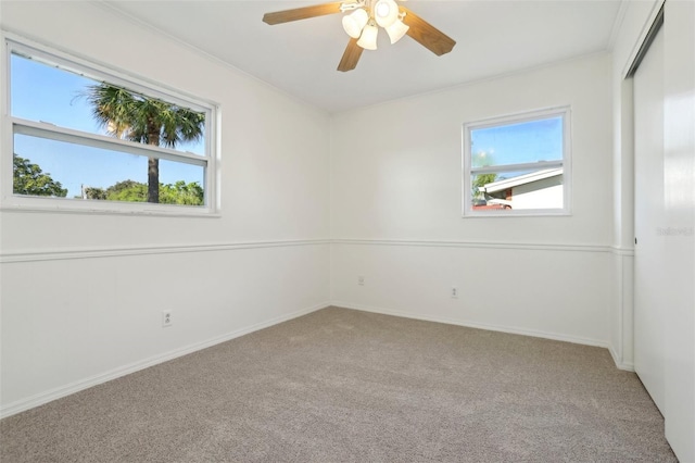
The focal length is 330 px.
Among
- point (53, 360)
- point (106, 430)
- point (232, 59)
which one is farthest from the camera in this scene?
point (232, 59)

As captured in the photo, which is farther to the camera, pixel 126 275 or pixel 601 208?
pixel 601 208

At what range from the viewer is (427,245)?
371cm

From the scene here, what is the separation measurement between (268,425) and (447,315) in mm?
2393

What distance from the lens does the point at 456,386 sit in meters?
2.15

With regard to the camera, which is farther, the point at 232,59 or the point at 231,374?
the point at 232,59

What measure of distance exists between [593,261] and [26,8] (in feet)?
14.4

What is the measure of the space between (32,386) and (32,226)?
3.04 ft

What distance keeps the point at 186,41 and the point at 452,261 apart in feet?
10.4

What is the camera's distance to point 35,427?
1710 millimetres

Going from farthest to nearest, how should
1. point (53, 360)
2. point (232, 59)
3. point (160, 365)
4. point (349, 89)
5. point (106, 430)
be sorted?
point (349, 89), point (232, 59), point (160, 365), point (53, 360), point (106, 430)

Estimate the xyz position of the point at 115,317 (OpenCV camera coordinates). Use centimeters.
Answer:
(-160, 60, 228)

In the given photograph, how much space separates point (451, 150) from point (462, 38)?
1.18 metres

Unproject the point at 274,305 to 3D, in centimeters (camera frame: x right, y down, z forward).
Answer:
(-79, 80, 356)

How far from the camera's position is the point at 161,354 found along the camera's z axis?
254cm

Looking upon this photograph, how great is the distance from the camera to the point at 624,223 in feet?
7.99

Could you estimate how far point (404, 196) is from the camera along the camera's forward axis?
3.87 metres

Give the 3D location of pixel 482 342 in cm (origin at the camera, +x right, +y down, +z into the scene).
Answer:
(122, 100, 297)

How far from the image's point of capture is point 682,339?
1396mm

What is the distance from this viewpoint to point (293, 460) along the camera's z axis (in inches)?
57.8

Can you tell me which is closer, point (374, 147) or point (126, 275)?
point (126, 275)

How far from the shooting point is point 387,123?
3971mm

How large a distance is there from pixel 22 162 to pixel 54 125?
11.7 inches
